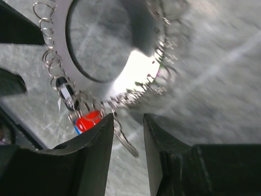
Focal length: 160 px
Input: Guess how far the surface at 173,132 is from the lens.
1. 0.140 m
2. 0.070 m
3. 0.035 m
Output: 1
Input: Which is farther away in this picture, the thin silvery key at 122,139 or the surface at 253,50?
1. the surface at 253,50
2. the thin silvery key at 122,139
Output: 2
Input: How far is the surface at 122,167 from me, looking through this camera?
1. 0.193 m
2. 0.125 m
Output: 1
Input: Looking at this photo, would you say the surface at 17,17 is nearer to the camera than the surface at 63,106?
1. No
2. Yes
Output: 2
